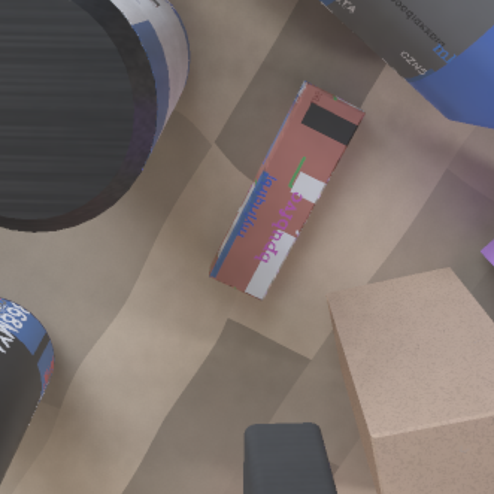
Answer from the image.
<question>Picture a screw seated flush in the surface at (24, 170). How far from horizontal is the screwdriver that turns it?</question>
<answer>90 deg</answer>
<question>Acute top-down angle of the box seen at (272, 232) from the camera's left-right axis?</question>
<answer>64 deg</answer>
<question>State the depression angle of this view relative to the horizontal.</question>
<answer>72 deg</answer>
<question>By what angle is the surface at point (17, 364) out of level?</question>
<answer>90 deg</answer>
